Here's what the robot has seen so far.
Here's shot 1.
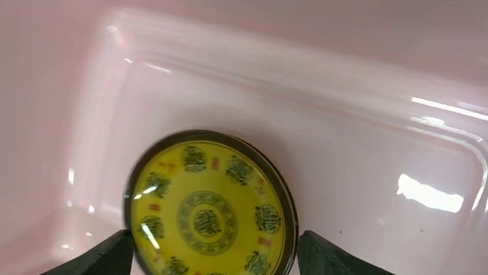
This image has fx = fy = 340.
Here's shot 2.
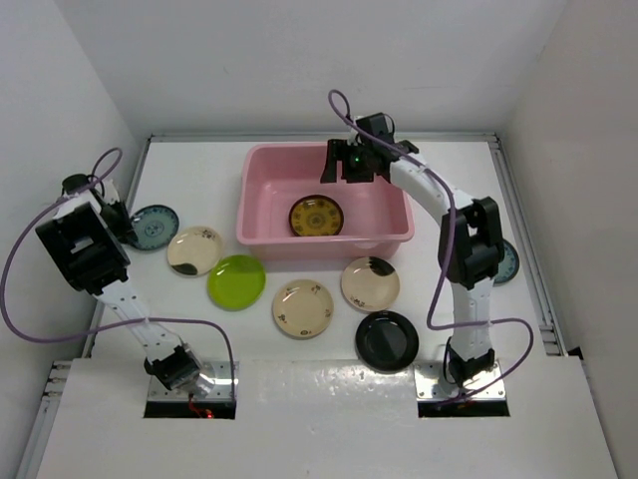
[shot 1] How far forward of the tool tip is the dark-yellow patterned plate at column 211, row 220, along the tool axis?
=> 7.9 cm along the approach axis.
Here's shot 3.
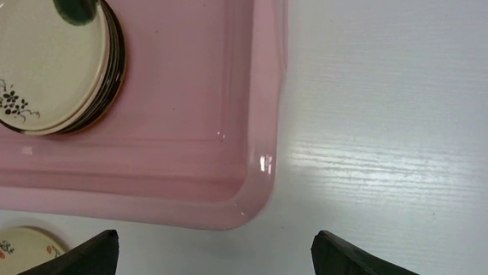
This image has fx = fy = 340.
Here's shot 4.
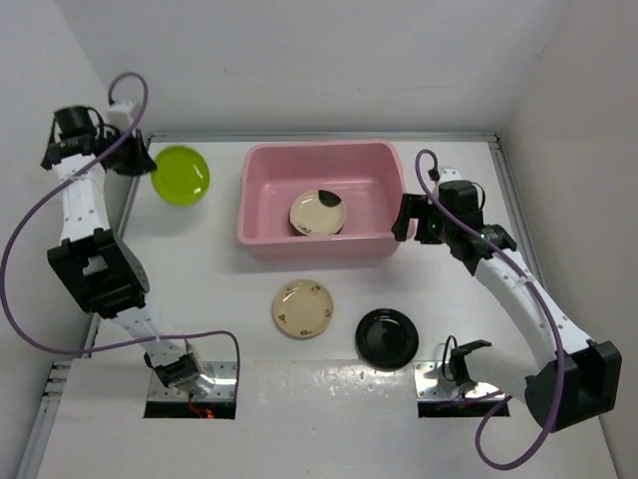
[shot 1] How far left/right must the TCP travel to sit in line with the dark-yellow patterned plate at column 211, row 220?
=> It comes to 0.5 cm left.
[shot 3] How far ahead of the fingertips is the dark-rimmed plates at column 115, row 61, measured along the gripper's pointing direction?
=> Something like 21.3 cm.
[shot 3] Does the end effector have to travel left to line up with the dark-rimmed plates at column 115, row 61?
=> Yes.
